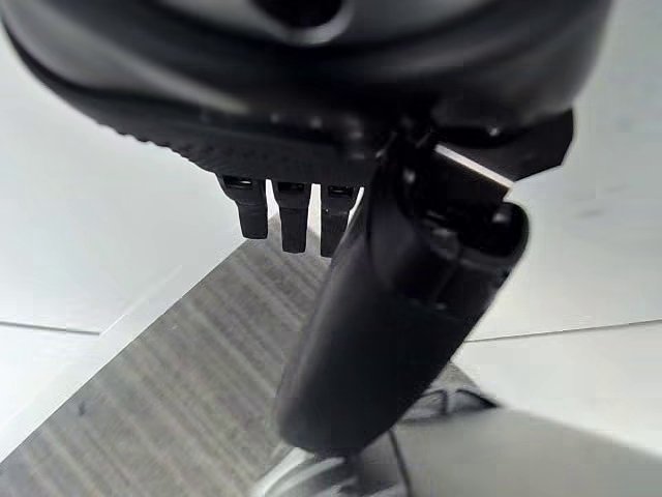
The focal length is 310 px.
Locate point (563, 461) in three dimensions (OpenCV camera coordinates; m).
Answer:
(0.082, 0.076, 0.117)

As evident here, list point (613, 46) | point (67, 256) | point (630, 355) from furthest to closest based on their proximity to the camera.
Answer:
point (67, 256)
point (630, 355)
point (613, 46)

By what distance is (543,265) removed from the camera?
25.5 centimetres

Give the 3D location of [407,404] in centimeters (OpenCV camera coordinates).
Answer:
(1.3, 3.0, 6.5)

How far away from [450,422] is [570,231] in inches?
6.38

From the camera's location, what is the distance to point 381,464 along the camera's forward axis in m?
0.080

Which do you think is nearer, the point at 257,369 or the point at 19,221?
the point at 19,221

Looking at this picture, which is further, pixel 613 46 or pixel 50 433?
pixel 50 433

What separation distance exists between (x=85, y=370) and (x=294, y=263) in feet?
1.327

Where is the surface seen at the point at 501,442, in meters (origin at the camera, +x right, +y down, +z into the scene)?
(0.054, 0.063, 0.109)

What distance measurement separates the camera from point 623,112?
4.98 inches

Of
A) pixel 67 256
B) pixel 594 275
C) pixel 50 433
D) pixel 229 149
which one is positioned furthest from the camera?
pixel 50 433

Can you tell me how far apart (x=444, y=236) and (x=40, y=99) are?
0.351m

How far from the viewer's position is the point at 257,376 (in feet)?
1.904

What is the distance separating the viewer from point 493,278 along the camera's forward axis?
0.163ft

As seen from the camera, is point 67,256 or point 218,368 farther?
point 218,368

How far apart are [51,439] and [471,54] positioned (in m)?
0.811

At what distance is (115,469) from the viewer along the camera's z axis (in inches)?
21.23

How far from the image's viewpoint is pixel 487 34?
4.2 centimetres

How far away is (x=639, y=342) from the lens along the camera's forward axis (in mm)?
247

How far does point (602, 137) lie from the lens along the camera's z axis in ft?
0.461

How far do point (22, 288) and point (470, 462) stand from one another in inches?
18.78

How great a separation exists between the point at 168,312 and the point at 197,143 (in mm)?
637
